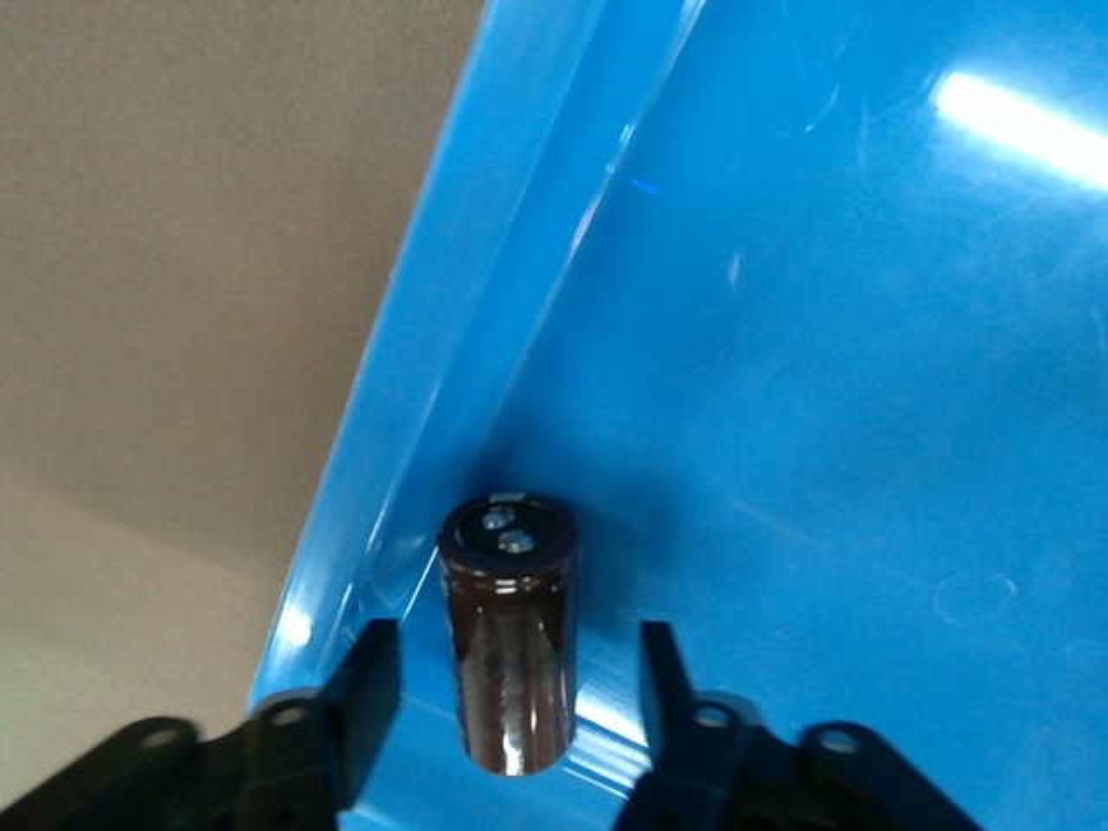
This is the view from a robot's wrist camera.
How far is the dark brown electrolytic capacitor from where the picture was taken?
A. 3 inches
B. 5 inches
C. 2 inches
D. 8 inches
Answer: B. 5 inches
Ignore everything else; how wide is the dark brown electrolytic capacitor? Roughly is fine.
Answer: 1 inch
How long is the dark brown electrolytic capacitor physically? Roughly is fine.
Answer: 2 inches
